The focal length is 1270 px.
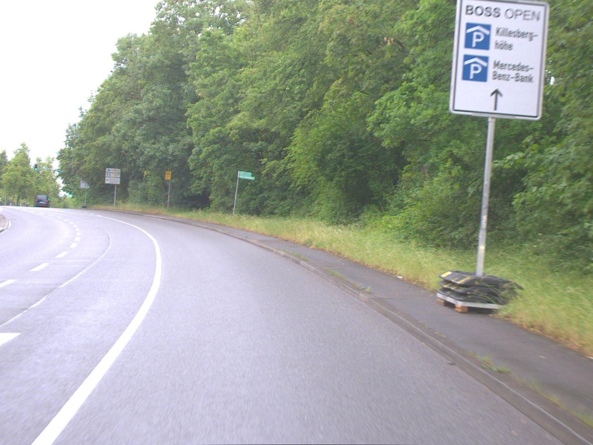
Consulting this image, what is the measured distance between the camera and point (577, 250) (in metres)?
23.8

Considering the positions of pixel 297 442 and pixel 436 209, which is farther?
pixel 436 209

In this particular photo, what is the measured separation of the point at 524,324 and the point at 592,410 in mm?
6347

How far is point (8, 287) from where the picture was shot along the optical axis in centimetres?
2145

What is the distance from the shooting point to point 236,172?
73.6 meters

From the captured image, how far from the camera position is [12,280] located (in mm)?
23069

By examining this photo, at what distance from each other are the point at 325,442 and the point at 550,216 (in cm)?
1769

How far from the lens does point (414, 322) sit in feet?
50.1

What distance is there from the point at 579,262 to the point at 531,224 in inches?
209

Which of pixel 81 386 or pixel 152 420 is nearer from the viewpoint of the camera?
pixel 152 420

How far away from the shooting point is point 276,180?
71.5 metres

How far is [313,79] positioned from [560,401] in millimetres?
34576

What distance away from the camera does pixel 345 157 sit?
151 feet

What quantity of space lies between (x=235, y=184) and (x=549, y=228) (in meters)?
51.5

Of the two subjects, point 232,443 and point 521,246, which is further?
point 521,246

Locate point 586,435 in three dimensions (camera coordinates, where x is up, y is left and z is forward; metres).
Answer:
(-1.32, -1.82, 7.96)

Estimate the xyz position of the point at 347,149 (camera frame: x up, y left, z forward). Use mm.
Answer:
(2684, -1860, 46814)

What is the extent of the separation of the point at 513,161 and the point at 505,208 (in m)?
1.34

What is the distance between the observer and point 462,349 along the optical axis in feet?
41.4

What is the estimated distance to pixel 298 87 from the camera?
42.7 m

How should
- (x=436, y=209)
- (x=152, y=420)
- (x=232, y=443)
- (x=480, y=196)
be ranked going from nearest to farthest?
(x=232, y=443)
(x=152, y=420)
(x=480, y=196)
(x=436, y=209)

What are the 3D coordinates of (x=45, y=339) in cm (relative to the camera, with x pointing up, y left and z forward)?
(-126, 271, 1374)

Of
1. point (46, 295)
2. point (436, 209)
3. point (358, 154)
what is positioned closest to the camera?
point (46, 295)
